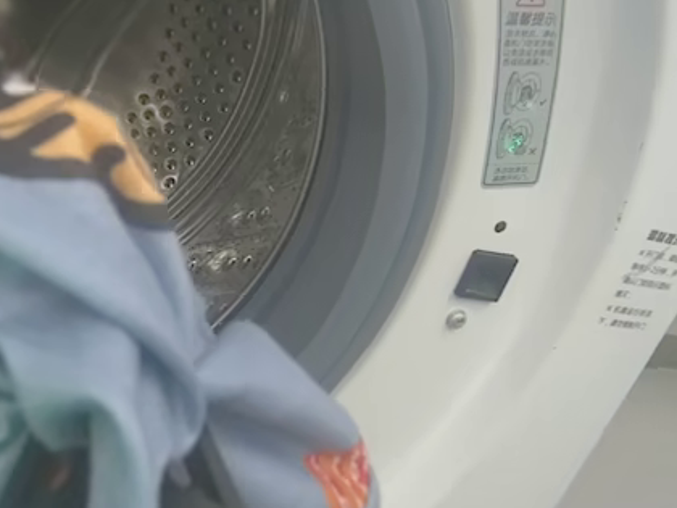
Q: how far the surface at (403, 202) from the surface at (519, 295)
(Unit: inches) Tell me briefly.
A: Roughly 3.2 inches in a straight line.
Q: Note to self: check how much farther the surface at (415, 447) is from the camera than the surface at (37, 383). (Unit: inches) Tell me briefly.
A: It's 12.6 inches deeper.
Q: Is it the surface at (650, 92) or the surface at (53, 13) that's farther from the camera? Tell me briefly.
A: The surface at (53, 13) is farther.
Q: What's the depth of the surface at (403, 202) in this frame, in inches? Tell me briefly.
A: Close to 12.7 inches.
